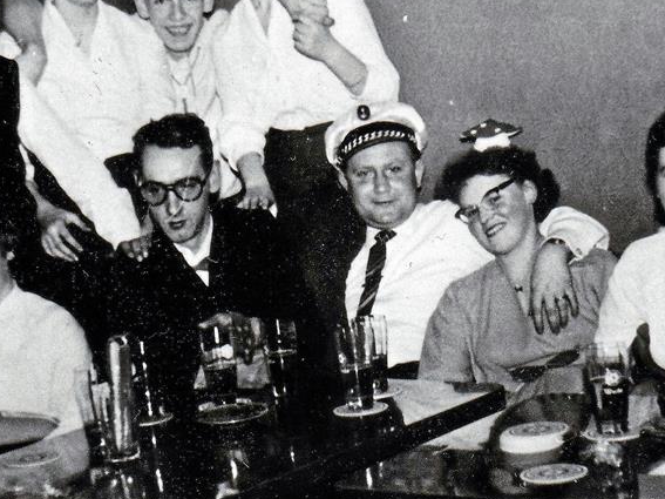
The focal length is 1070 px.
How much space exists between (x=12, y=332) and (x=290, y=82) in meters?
1.21

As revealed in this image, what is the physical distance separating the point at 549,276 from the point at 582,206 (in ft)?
0.94

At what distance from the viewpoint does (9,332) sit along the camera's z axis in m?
3.03

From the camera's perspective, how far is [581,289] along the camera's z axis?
9.93 feet

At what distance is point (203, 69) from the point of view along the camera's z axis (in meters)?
3.56

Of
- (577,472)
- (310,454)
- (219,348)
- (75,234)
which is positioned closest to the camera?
(577,472)

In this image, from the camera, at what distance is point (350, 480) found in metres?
1.93

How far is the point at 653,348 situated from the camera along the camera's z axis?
2.90 m

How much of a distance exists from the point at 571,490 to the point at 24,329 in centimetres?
183

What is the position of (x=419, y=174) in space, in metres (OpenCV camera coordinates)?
(0.28, -0.24, 3.39)

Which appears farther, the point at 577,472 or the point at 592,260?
the point at 592,260

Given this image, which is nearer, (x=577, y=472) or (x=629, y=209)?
(x=577, y=472)

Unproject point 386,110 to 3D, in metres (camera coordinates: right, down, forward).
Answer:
(0.17, -0.44, 3.35)

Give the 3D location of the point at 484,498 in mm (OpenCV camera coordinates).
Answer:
(250, 406, 1752)

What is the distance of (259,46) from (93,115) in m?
0.60

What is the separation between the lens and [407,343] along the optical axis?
3.37m

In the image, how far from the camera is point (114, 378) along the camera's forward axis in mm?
2283

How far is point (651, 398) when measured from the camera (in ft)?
6.87

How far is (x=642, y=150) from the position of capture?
115 inches

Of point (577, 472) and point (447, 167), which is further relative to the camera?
point (447, 167)

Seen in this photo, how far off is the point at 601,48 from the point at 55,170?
164 cm

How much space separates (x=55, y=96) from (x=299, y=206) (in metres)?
0.85

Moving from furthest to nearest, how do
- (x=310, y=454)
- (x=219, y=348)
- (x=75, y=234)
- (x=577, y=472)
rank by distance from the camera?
(x=75, y=234)
(x=219, y=348)
(x=310, y=454)
(x=577, y=472)
